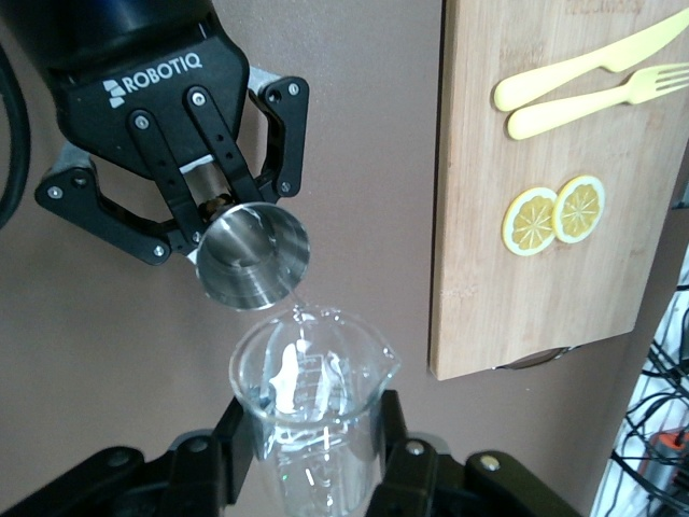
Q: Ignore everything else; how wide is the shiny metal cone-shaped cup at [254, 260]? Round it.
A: about 4 centimetres
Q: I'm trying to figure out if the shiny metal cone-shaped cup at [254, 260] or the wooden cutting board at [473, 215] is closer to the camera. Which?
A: the shiny metal cone-shaped cup
